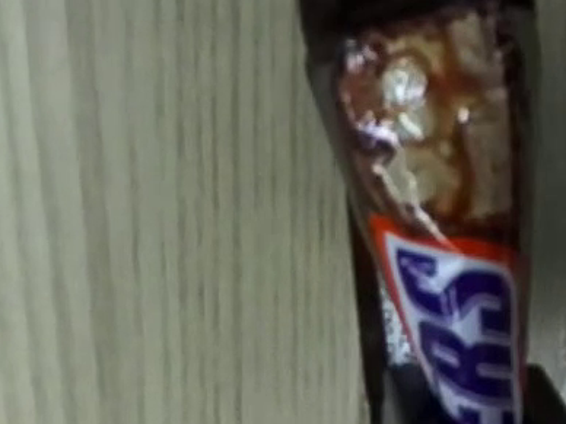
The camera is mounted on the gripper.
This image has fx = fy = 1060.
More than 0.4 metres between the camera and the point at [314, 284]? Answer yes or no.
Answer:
No
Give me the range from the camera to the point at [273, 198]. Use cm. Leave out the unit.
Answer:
19.2
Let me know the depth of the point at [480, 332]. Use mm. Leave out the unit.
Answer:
146
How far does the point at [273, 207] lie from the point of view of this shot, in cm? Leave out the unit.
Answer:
19.3
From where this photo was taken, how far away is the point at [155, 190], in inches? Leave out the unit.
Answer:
7.7
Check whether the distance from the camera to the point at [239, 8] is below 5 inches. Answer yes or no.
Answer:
No
